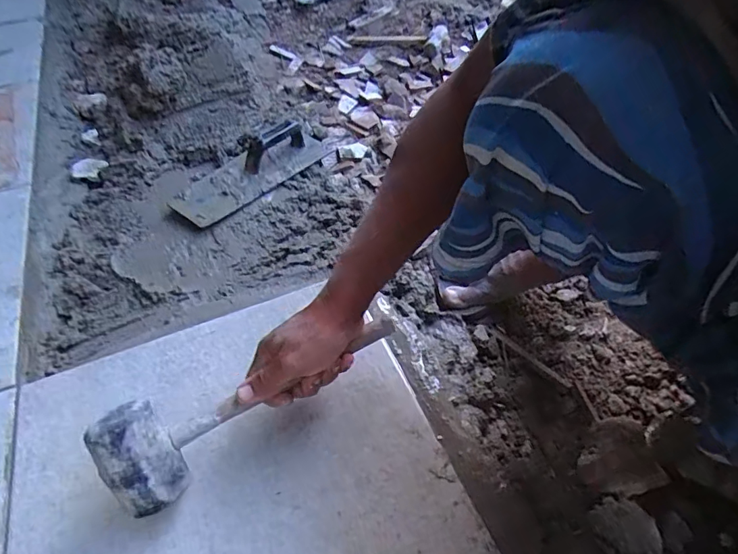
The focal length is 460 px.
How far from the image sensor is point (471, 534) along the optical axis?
0.41 meters

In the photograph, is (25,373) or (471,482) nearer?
(471,482)

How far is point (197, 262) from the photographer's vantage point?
0.67m

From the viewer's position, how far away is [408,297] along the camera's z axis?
2.056 ft

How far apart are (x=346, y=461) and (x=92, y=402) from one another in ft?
0.95

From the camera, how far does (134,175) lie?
31.91 inches

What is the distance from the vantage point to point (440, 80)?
1177 mm

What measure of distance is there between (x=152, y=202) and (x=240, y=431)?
470 mm

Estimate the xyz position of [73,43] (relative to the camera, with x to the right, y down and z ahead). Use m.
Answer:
(-0.802, -0.633, 1.258)

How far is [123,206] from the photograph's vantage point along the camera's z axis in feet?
2.51

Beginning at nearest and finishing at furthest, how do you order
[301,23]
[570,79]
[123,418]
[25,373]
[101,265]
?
[570,79], [123,418], [25,373], [101,265], [301,23]

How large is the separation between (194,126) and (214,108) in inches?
2.09

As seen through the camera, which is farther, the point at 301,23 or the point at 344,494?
the point at 301,23

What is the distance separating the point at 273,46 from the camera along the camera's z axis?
1.24 m

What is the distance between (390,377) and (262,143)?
47.3 cm

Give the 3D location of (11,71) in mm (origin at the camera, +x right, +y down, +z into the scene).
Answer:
(-801, -459, 1039)

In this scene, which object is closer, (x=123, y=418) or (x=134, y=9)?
(x=123, y=418)

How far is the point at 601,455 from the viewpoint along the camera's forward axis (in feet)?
1.65

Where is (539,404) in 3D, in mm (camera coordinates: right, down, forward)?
(206, 153, 559)

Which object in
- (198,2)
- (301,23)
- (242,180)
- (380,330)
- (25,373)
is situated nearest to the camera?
(380,330)

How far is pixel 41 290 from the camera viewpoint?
63.4 cm

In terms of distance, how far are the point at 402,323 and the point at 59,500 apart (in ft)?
1.27

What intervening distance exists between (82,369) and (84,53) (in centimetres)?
106.2
